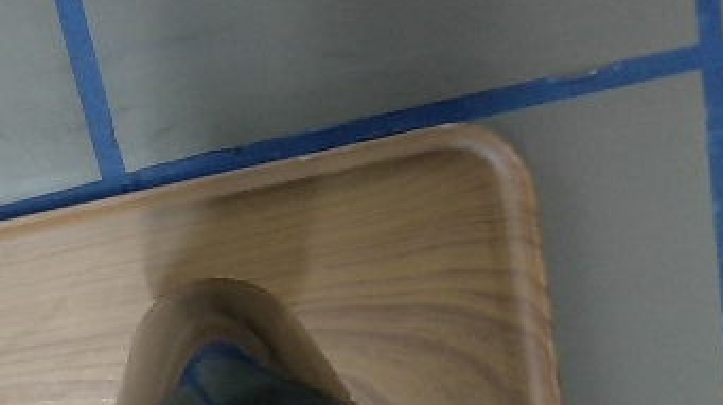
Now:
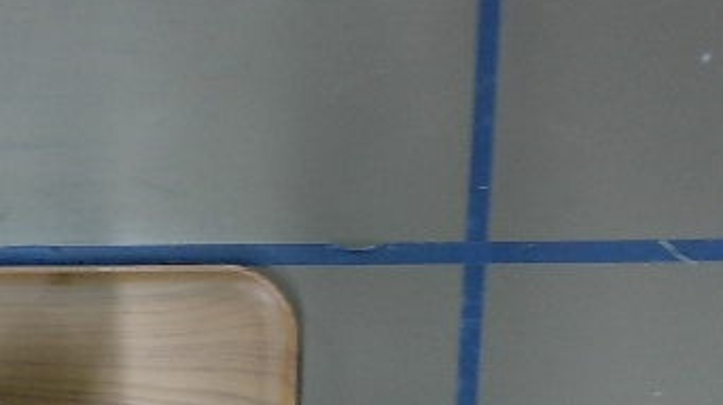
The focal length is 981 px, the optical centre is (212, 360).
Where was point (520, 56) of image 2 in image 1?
out of view
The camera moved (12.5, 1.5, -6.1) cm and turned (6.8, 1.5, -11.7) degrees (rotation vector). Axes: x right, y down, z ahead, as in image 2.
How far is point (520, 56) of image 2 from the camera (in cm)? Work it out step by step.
Same point in image 1: out of view, so can't triangulate
Depth ≈ 44.4 cm
